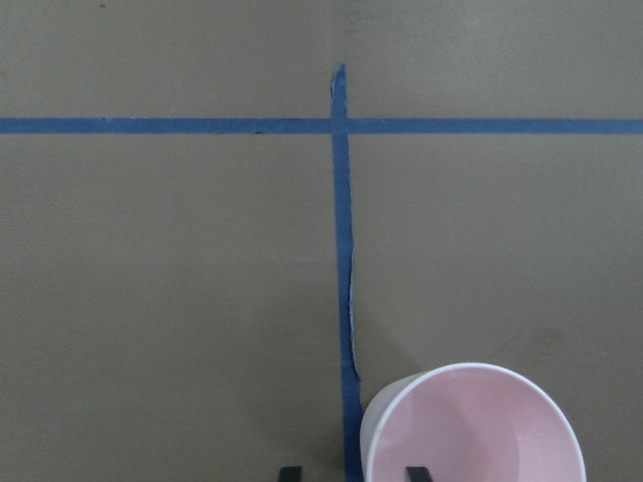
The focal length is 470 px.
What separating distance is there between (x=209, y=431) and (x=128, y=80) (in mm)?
203

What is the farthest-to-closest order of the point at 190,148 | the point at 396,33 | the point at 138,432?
the point at 396,33, the point at 190,148, the point at 138,432

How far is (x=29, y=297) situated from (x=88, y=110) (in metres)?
0.11

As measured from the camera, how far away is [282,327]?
0.25 m

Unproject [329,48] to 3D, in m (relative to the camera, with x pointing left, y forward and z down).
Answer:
(-0.004, 0.288, -0.120)

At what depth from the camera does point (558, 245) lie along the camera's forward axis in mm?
272

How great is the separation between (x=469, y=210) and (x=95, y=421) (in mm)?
231

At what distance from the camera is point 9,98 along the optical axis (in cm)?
26.7

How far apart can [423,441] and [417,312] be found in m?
0.07

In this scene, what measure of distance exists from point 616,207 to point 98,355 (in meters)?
0.30

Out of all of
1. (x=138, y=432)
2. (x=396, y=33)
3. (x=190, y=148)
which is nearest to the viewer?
(x=138, y=432)

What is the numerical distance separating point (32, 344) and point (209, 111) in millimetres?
157

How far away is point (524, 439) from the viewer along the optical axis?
22.7 centimetres

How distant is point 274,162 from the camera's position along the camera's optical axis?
0.27m

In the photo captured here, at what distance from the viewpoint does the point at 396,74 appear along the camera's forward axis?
288mm

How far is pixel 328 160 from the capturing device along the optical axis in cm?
27.3

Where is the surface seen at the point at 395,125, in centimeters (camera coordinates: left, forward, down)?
(-4.4, 28.1, -7.1)

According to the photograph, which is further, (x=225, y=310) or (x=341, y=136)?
(x=341, y=136)

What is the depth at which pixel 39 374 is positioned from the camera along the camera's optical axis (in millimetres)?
237

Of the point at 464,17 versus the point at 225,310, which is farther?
the point at 464,17

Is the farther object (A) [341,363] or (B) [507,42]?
(B) [507,42]

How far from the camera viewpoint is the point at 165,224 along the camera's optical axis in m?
0.26

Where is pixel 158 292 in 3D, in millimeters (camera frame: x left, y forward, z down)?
(88, 250, 26)
